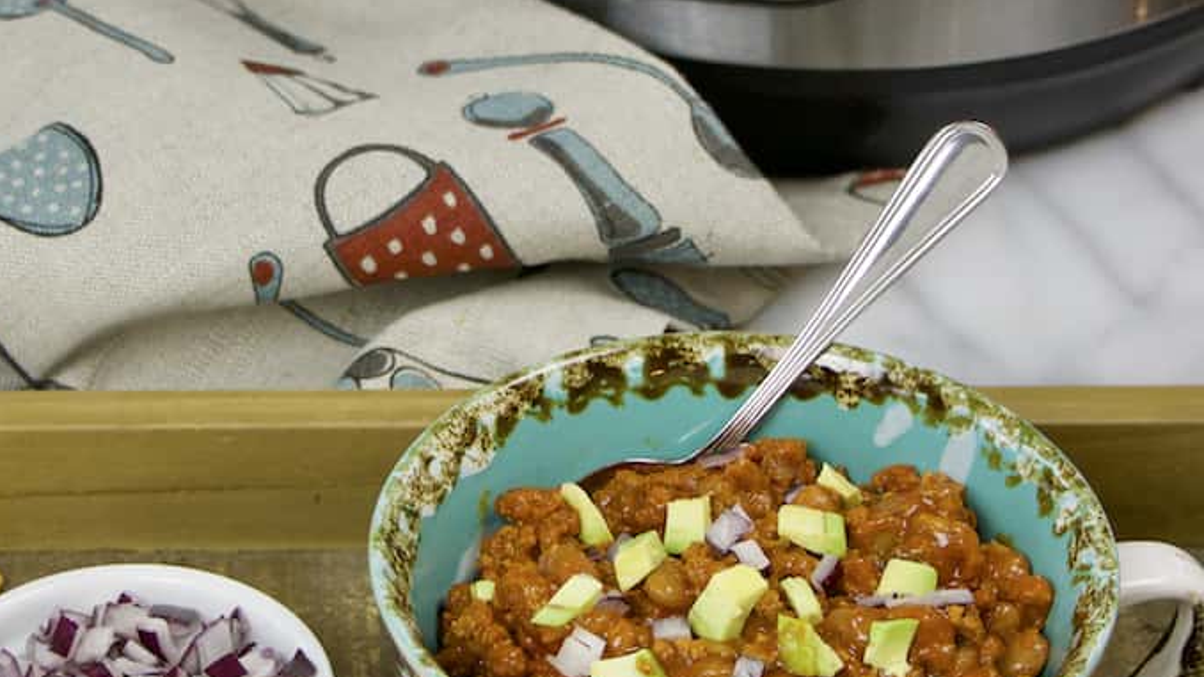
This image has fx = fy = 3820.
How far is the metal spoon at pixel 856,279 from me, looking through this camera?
About 87.4cm

